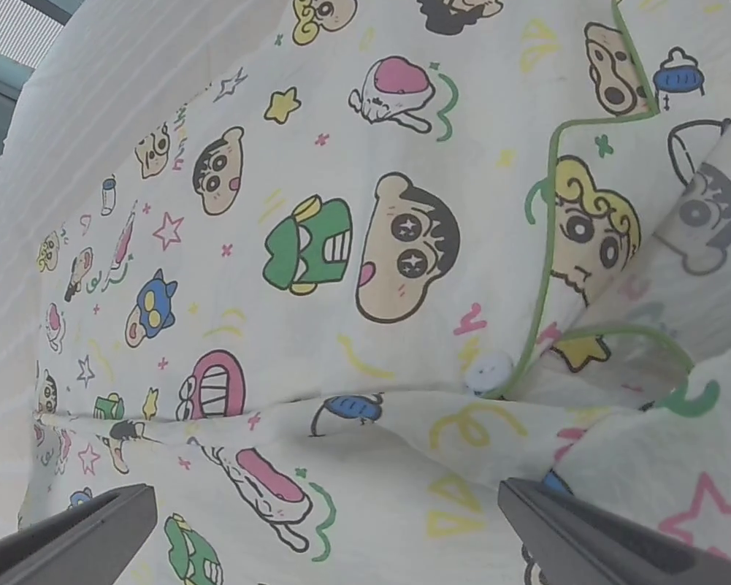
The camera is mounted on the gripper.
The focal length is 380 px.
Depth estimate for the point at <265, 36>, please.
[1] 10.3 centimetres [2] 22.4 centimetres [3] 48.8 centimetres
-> [2]
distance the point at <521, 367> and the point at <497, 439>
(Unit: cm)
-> 2.4 centimetres
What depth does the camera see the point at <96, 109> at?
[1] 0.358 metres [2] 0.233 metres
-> [1]
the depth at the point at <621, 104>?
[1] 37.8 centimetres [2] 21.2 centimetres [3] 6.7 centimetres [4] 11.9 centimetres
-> [4]
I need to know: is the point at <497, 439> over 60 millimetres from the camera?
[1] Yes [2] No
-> [1]
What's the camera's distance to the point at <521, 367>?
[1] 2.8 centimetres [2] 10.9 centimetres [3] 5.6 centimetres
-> [2]
